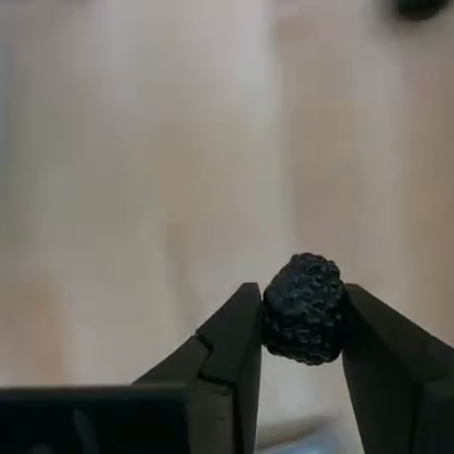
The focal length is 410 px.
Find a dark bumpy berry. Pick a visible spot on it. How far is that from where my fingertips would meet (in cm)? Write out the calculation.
Where the fingertips would meet: at (298, 302), depth ≈ 11.0 cm
Dark bumpy berry: at (303, 309), depth ≈ 9.5 cm
Ahead = object depth - fingertip depth = 9.5 - 11.0 = -1.5 cm
Right of the fingertips ≈ 0.0 cm
Down from the fingertips ≈ -0.1 cm
Total distance = √(ahead² + right² + down²) = √((-1.5)² + 0.0² + (-0.1)²) = 1.5 cm
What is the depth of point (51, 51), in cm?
16.9
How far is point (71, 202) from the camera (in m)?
0.18
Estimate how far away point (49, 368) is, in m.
0.18
